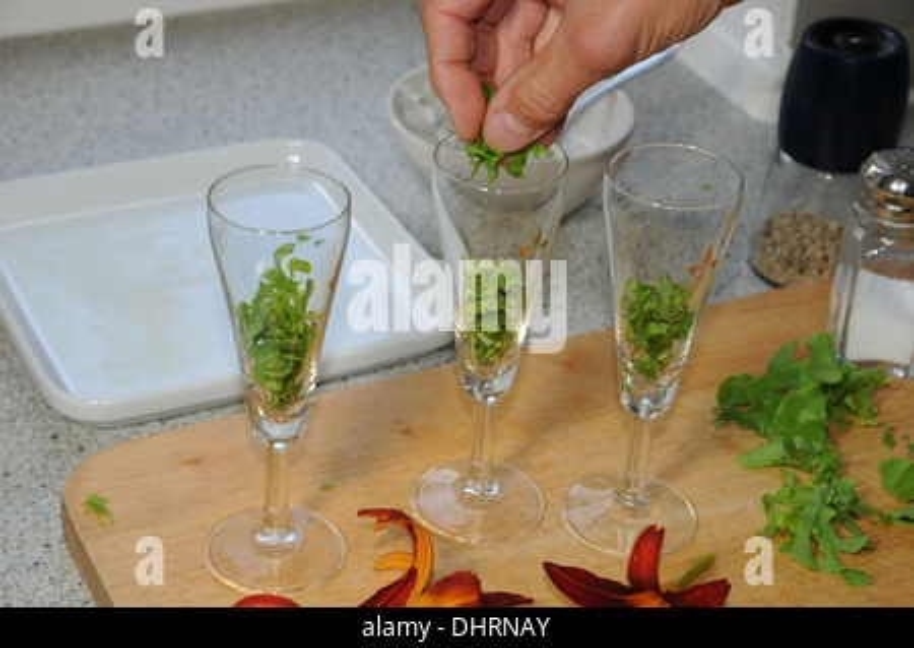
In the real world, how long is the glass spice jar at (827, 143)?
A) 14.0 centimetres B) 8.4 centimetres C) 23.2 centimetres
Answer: A
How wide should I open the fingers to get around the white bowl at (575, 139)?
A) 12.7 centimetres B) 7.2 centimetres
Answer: A
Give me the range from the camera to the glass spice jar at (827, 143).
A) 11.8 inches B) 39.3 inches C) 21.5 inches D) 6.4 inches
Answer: B
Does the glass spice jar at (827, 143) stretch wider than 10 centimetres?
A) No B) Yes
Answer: A
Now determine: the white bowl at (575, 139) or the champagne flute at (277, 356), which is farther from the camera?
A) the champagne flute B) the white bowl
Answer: B
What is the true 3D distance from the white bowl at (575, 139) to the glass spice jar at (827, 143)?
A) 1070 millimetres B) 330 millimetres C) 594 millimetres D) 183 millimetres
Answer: D
